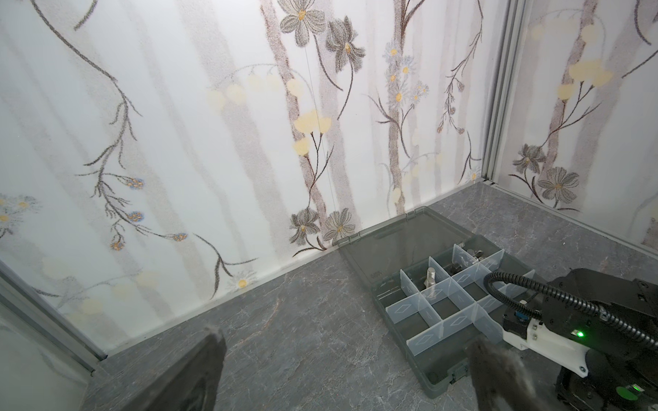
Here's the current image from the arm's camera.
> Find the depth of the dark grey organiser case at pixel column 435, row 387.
34.1 cm
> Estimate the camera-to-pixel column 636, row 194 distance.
53.7 cm
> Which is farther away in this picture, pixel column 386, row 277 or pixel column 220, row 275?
pixel column 220, row 275
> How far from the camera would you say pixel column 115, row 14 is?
38.3 cm
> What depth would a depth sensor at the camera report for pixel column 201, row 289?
61.1 cm
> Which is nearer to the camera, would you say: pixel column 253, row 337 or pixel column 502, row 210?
pixel column 253, row 337
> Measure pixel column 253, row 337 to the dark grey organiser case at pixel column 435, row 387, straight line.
34.8 cm
